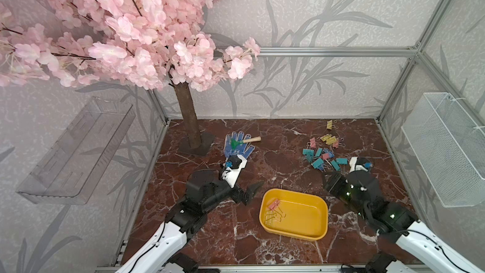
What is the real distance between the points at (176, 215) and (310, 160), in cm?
64.1
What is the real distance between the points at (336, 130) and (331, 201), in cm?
40.1
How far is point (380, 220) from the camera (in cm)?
52.7
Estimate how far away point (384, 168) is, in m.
1.039
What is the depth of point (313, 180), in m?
1.000
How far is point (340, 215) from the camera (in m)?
0.894
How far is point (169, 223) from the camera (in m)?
0.542
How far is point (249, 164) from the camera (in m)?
1.055
